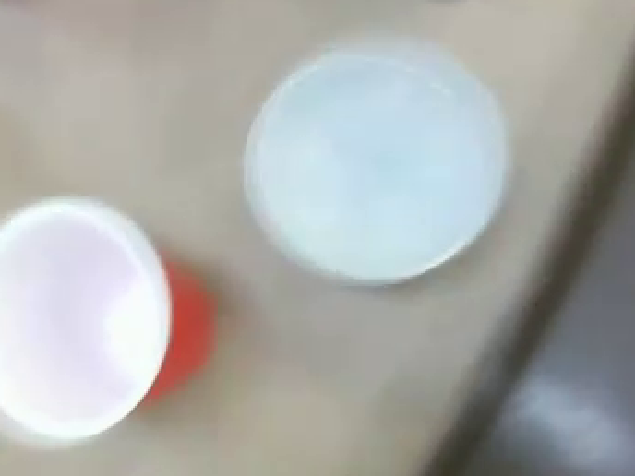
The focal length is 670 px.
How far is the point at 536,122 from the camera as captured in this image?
33.9cm

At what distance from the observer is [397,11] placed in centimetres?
36.3

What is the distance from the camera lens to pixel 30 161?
388 mm

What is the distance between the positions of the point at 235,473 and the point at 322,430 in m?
0.053

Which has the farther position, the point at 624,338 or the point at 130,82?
the point at 130,82

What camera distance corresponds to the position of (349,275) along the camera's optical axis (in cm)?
31.0

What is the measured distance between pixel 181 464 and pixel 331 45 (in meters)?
0.245

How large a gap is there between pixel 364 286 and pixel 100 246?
5.30 inches

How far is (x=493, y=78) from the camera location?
1.138ft

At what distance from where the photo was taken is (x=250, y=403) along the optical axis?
341mm

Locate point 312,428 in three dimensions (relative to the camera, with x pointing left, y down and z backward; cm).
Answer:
(0.2, 9.7, -33.3)

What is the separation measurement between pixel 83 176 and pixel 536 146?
0.254 metres

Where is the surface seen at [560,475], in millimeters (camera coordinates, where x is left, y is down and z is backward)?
(-123, 114, -304)

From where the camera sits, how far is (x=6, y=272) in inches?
10.14

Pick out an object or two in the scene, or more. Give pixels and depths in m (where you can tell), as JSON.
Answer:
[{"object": "bowl", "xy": [377, 161], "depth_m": 0.342}, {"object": "cup", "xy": [67, 318]}]

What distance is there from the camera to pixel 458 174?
0.336m
